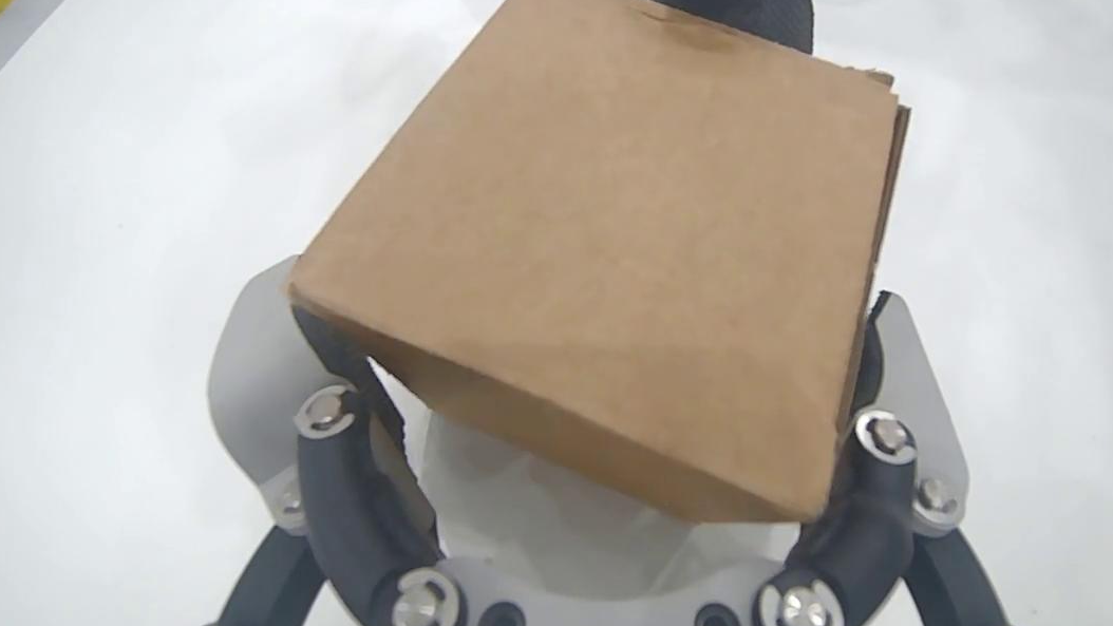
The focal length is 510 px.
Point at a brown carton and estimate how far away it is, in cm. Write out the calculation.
Position in the image: (611, 250)
Edges: (378, 158), (861, 326)
Size in pixels = √((861 - 378)² + (326 - 158)²) = 511 px
Real size ≈ 8.8 cm
Depth = focal length × real size / size in pixels = 510 × 8.8 / 511 = 8.8 cm
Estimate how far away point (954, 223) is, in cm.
18.2
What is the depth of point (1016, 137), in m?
0.204
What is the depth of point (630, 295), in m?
0.080
